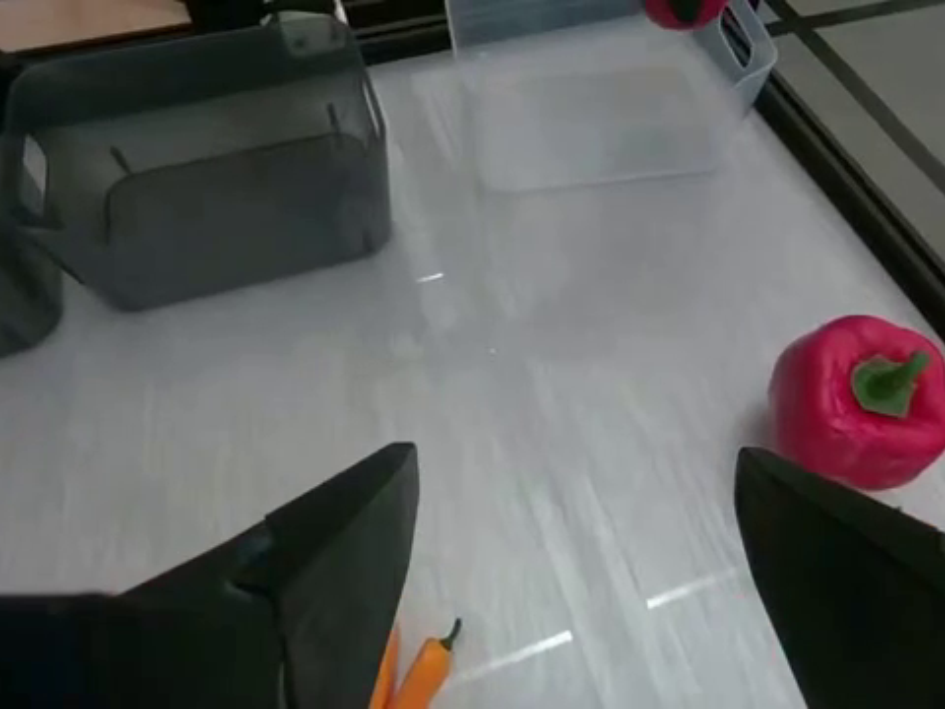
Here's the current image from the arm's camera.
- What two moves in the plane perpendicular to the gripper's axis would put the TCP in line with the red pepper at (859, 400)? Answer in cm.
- 13.5 centimeters right, then 5.9 centimeters down
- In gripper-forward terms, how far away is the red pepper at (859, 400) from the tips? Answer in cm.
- Roughly 15.6 centimeters
